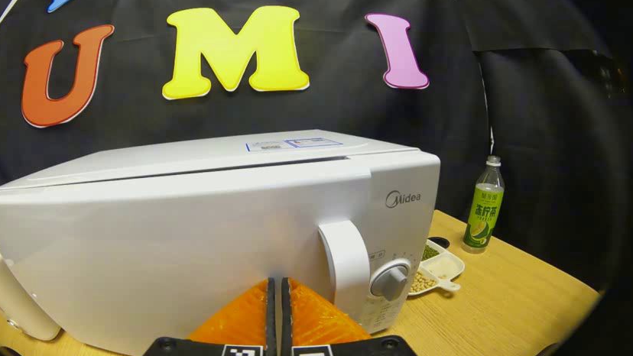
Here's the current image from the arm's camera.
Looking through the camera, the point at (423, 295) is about 12 inches away.
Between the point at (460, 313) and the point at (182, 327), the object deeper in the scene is the point at (460, 313).
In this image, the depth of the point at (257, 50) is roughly 20 inches.
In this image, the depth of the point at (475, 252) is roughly 15 inches.
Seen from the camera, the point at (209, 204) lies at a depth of 4 inches.
